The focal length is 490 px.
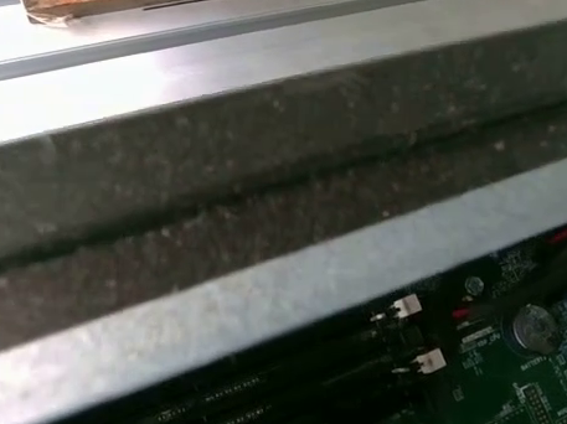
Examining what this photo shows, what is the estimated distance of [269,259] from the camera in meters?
0.04

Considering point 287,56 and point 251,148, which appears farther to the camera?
point 287,56

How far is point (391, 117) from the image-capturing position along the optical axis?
4.0 cm

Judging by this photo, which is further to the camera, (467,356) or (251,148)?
(467,356)

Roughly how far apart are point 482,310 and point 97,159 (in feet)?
0.65

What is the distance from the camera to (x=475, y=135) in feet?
0.14

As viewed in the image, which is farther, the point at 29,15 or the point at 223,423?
the point at 29,15

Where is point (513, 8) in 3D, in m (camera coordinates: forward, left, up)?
(0.287, -0.135, 0.120)

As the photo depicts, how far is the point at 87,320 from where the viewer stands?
0.105 ft

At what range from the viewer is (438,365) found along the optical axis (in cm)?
17.1

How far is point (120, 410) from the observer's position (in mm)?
162

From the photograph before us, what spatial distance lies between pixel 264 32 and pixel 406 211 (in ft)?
0.76

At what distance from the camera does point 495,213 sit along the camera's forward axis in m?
0.04

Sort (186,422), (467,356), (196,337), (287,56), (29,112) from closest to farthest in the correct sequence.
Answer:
(196,337) < (186,422) < (467,356) < (29,112) < (287,56)

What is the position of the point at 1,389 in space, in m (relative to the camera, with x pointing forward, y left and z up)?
(0.030, 0.017, -0.011)

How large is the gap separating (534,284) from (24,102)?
0.768 feet

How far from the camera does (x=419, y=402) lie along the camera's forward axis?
0.18m

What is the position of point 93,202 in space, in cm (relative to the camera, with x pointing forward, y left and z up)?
(3.3, 1.3, 0.1)

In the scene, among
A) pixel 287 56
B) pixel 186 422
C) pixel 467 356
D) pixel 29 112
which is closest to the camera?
pixel 186 422

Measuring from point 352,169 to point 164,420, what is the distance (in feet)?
0.50

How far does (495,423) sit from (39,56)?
24.9cm

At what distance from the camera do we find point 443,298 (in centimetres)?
19.3
